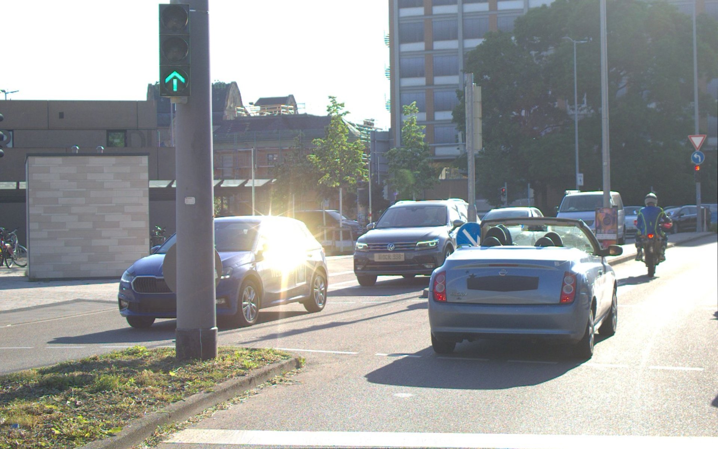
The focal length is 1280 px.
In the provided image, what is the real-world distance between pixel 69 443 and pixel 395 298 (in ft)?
46.3

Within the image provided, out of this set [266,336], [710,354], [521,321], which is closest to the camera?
[521,321]

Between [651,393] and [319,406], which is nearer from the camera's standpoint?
[319,406]

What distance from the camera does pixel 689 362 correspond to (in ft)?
42.2

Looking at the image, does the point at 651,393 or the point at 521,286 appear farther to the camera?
the point at 521,286

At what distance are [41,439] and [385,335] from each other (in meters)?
7.93

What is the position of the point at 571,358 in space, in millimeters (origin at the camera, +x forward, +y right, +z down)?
(13075, 2196, 1402)

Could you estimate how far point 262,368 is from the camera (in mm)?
11075

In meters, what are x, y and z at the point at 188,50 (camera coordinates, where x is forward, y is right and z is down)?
(11.13, -1.46, -1.46)

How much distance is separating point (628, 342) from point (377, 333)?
2.98 m

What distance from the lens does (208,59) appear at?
11304 millimetres

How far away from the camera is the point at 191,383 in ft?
33.5

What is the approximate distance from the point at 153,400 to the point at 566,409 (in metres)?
3.12

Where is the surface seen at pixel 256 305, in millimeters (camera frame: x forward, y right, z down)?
(16597, -1295, 1106)

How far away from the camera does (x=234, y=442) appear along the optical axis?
8.34 metres

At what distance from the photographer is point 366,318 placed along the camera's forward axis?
1757 centimetres

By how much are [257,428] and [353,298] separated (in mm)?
13013

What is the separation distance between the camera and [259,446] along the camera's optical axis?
26.6ft

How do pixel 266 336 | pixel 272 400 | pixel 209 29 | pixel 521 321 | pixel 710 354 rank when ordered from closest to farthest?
pixel 272 400 → pixel 209 29 → pixel 521 321 → pixel 710 354 → pixel 266 336

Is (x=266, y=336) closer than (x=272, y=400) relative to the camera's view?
No

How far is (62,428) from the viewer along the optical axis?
26.6 feet

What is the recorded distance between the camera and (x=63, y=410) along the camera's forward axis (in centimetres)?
880

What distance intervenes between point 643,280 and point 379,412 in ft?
56.1
